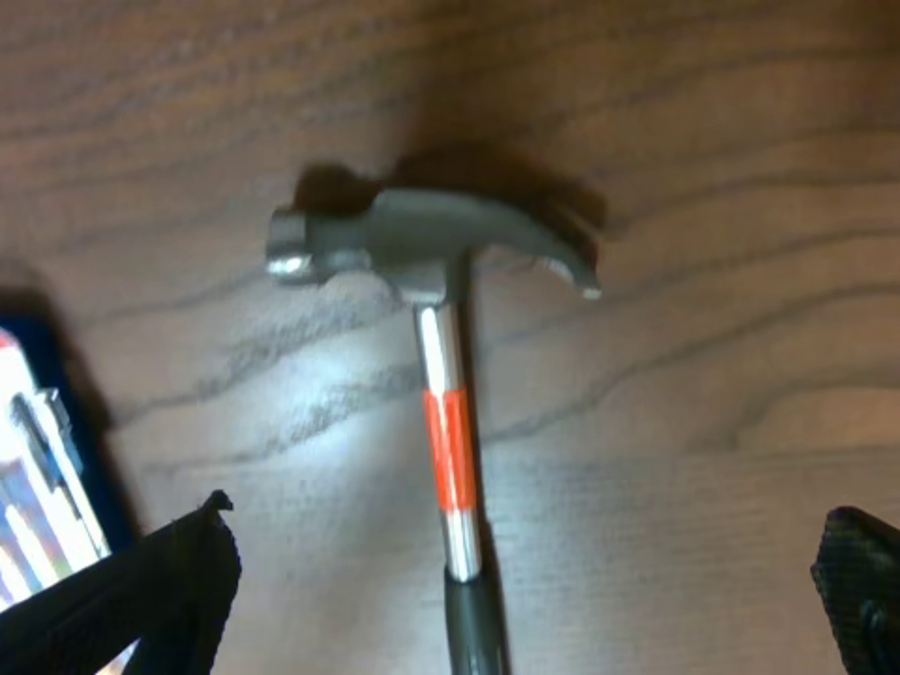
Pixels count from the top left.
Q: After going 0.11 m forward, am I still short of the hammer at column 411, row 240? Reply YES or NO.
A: NO
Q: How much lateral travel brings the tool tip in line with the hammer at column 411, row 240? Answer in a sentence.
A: Taken left-right from the claw, the hammer at column 411, row 240 is located 0.9 in left.
